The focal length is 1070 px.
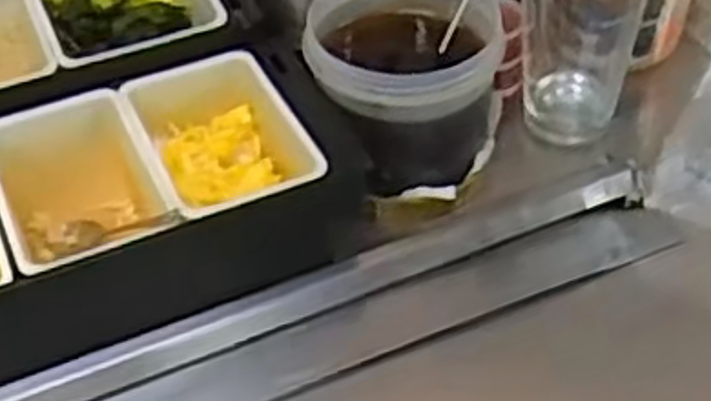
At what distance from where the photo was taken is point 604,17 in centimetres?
75.0

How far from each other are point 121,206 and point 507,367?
295 millimetres

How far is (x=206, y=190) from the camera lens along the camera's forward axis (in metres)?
0.667

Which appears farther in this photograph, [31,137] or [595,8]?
[595,8]

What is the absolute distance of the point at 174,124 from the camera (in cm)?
69.7

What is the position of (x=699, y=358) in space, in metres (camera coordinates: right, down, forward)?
(0.215, 0.099, 0.678)

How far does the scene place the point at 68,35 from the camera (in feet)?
2.411

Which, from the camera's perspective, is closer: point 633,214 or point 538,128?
point 633,214

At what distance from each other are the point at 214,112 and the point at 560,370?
29.6cm

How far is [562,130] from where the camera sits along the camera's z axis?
775mm

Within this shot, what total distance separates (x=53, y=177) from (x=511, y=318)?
1.065 ft

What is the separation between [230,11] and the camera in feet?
2.272

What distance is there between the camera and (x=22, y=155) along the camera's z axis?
2.165 feet

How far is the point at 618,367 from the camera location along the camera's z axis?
722 millimetres

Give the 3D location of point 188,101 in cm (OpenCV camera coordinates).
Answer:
(-10.8, -6.4, 69.4)

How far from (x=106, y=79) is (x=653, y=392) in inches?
15.96

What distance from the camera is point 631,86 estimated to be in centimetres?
86.0

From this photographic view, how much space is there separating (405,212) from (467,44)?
0.116 m

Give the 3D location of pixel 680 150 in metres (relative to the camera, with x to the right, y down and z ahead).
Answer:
(0.204, -0.032, 0.678)

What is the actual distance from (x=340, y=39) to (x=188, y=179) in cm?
13.4
